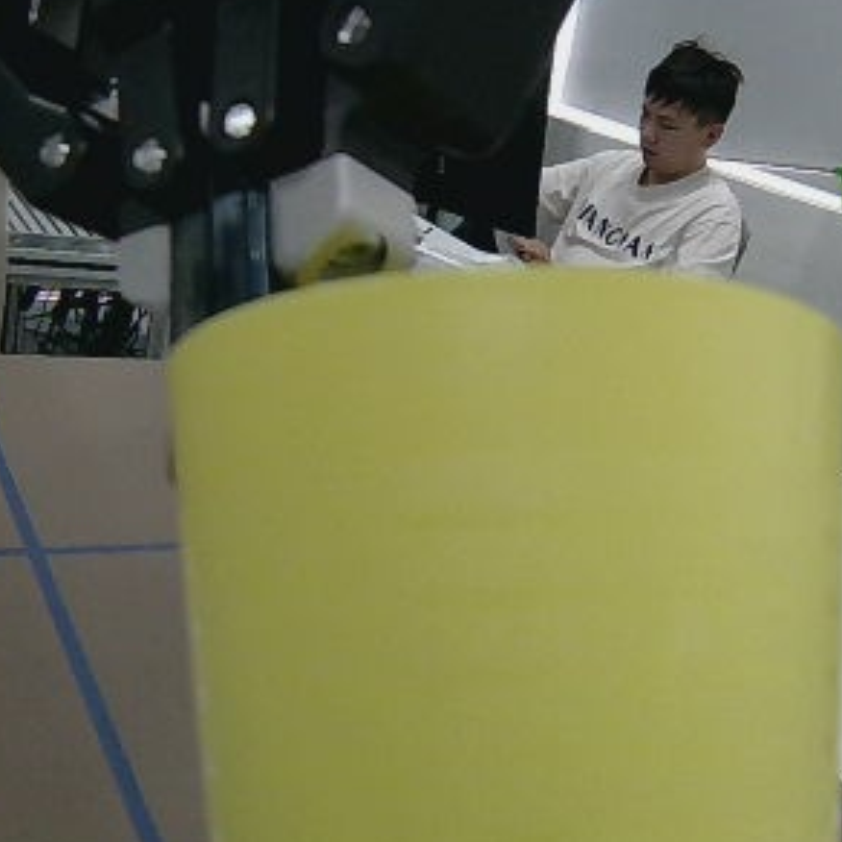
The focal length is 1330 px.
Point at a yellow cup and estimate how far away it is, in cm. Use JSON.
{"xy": [508, 520], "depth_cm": 12.7}
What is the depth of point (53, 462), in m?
1.004
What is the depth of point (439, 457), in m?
0.127
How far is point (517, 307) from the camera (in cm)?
12.8
